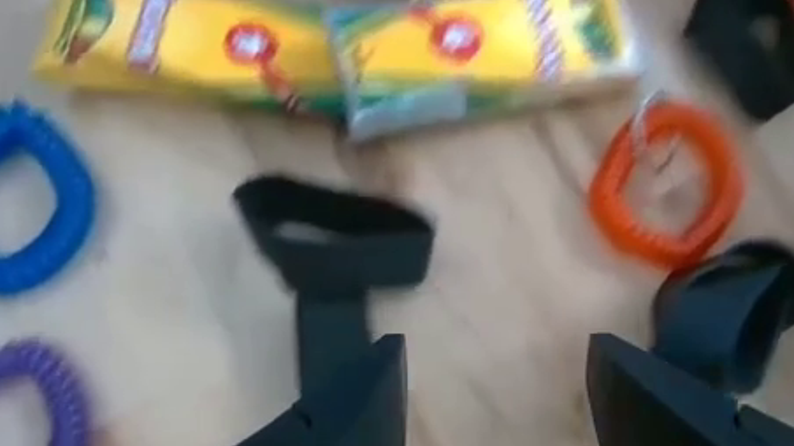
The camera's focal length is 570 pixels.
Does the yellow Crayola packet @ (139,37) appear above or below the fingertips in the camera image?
Above.
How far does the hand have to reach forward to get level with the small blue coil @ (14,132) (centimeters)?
Around 7.3 cm.
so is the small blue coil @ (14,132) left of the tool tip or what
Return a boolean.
True
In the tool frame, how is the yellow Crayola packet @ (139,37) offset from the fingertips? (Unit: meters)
Left by 0.103 m; up by 0.057 m; forward by 0.080 m.
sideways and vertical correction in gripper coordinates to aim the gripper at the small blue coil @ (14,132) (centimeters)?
Left by 14.1 cm; up by 3.1 cm.
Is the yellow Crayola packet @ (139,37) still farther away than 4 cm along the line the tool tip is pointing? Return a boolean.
True
